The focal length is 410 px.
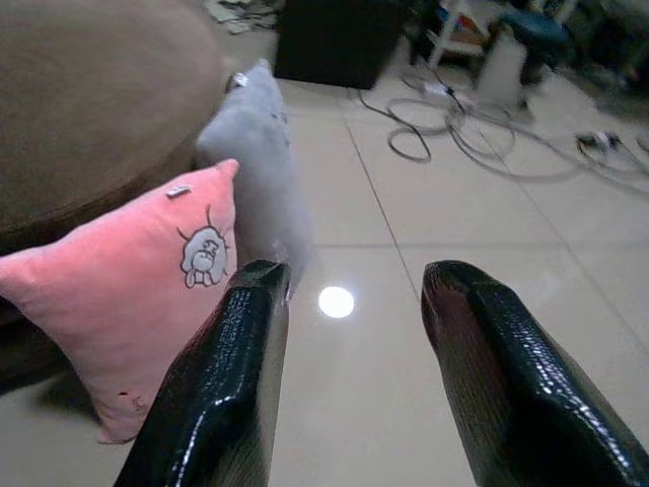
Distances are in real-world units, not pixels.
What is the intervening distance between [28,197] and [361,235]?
69.9 cm

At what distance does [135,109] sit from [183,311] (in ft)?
0.863

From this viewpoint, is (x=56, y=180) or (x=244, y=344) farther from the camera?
(x=56, y=180)

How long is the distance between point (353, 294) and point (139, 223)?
532 mm

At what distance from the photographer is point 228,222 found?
1.714 ft

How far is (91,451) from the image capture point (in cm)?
59.3

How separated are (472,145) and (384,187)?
1.550ft

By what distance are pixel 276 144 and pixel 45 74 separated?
307 millimetres

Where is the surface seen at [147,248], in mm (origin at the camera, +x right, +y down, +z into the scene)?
(-187, 9, 436)

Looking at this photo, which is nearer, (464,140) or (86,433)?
(86,433)

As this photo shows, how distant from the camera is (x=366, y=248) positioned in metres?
0.976

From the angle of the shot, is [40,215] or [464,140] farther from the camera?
[464,140]

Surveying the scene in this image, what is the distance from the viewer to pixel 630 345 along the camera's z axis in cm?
95.9

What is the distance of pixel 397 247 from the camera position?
3.276ft

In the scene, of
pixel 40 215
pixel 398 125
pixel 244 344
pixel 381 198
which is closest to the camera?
pixel 244 344

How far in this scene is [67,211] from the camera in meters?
0.436

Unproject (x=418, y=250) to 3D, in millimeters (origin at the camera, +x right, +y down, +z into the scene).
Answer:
(230, 25, 1010)

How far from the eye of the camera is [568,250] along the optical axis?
45.29 inches

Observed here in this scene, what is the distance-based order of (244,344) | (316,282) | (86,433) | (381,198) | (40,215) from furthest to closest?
(381,198)
(316,282)
(86,433)
(40,215)
(244,344)

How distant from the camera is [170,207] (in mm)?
457

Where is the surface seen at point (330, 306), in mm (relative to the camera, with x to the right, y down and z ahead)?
(12, 138, 848)

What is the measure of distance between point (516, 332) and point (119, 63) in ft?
2.070

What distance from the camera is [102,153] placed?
471 mm
